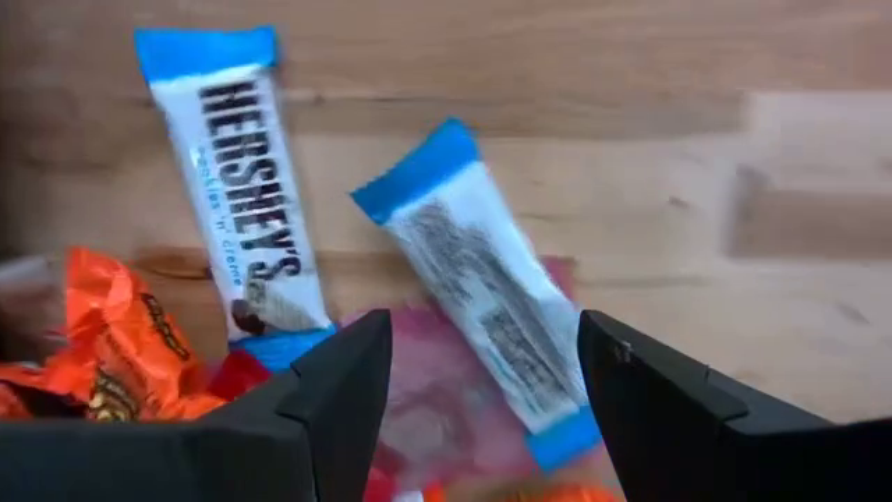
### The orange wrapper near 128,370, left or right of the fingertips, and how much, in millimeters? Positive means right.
-94

